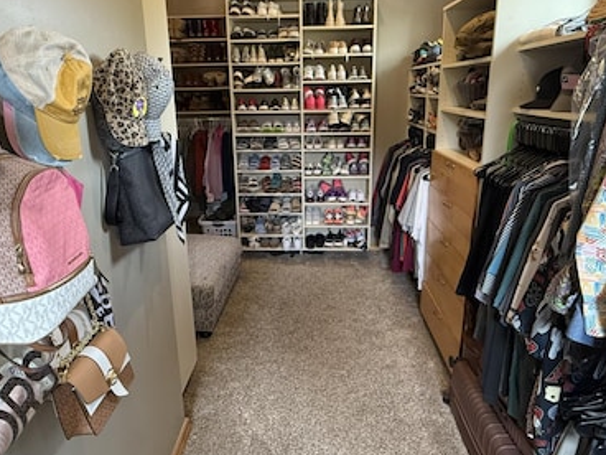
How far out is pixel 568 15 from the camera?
1652 mm

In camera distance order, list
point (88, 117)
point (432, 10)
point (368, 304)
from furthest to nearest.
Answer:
1. point (432, 10)
2. point (368, 304)
3. point (88, 117)

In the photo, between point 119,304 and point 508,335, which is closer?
point 119,304

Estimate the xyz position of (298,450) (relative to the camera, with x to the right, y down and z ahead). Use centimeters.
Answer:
(-2, 95, 184)

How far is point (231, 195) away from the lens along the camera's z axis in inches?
156

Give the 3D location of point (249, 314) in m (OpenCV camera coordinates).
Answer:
(-0.37, 0.59, 2.91)

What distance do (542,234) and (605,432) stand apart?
528 mm

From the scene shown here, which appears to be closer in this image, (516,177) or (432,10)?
(516,177)

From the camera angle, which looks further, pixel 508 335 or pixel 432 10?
pixel 432 10

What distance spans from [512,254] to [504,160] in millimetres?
521

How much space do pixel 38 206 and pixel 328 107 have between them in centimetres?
317

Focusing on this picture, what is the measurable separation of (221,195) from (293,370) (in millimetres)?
1966

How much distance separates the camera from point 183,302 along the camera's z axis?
210 cm

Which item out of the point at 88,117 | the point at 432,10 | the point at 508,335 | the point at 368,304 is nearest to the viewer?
the point at 88,117

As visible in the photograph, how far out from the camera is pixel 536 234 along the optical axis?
4.38 feet

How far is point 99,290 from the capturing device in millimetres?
959

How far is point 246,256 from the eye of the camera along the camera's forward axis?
3912 mm

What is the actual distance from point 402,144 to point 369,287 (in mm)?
1270

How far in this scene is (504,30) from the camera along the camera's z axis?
169cm

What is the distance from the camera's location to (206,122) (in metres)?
3.88

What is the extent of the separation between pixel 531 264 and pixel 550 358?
272 millimetres

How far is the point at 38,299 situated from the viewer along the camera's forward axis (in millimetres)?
625

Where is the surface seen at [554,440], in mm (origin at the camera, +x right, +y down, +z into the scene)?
(755, 635, 1299)
